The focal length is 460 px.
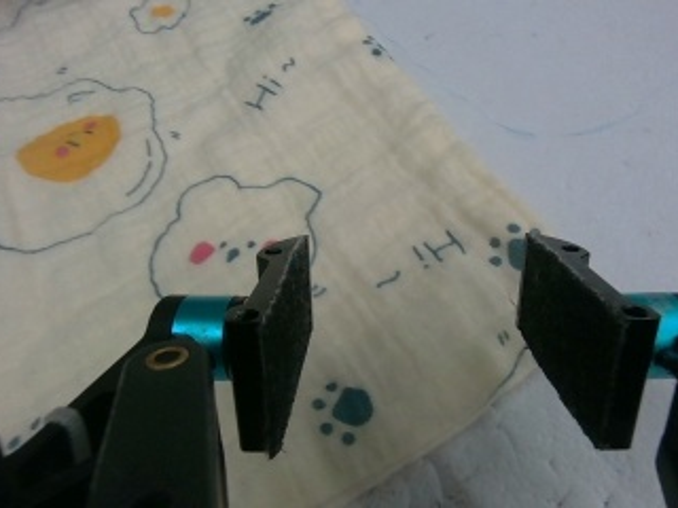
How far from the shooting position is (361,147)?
0.514 ft

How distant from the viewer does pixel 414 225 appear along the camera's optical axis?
14.0cm

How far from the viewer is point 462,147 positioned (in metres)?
0.15

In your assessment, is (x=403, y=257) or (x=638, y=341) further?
(x=403, y=257)

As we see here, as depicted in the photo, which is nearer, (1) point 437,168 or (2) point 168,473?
(2) point 168,473

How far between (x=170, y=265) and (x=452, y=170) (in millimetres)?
94

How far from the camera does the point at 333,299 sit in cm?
13.3

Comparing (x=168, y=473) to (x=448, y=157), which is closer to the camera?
(x=168, y=473)

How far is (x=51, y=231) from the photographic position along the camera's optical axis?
0.525 ft

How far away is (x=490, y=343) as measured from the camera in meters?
0.12

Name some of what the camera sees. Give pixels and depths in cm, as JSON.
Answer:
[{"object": "cloth", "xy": [238, 157], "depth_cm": 16.3}]

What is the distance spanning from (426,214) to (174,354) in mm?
91

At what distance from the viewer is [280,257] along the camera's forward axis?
3.70 inches

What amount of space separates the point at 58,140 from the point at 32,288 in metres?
0.06

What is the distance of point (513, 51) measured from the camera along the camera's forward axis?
16.7 centimetres

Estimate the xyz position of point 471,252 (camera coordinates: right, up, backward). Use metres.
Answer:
(0.039, 0.000, -0.133)

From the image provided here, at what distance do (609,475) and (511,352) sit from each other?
0.113 feet

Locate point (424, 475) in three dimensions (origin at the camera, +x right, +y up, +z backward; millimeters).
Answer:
(21, -53, -108)
